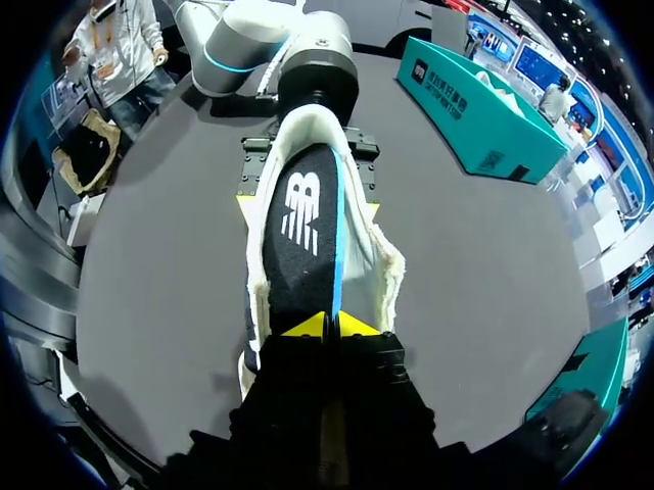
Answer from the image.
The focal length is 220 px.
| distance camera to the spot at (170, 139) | 272 millimetres |
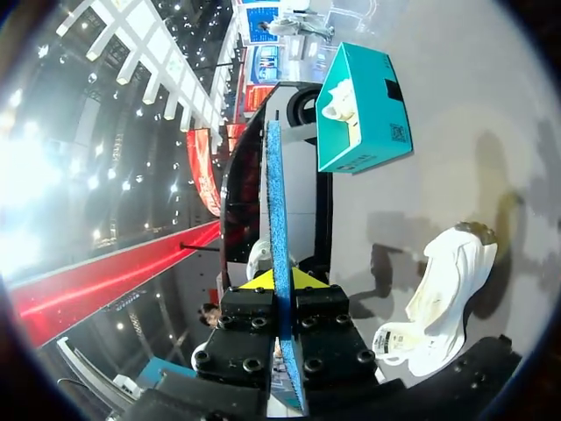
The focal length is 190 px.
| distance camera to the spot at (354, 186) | 683 millimetres |
